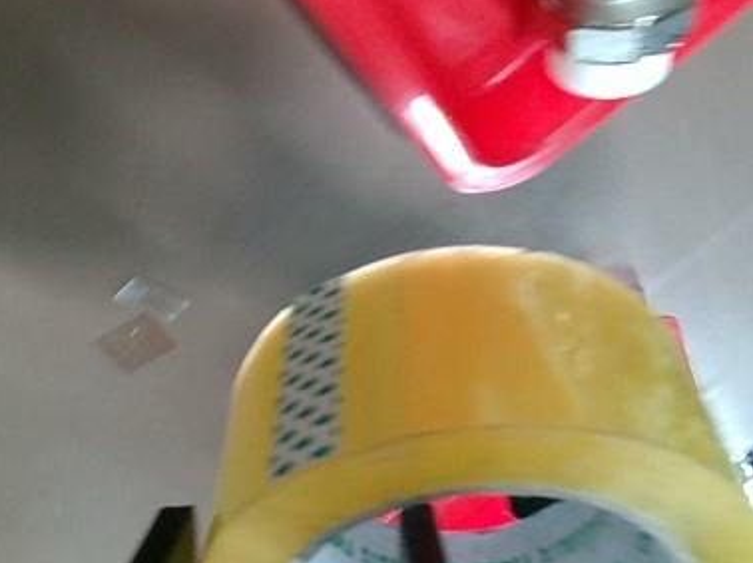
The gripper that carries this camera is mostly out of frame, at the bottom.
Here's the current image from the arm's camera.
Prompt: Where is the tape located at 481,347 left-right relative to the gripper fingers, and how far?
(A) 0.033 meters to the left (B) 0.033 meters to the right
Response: (B) 0.033 meters to the right

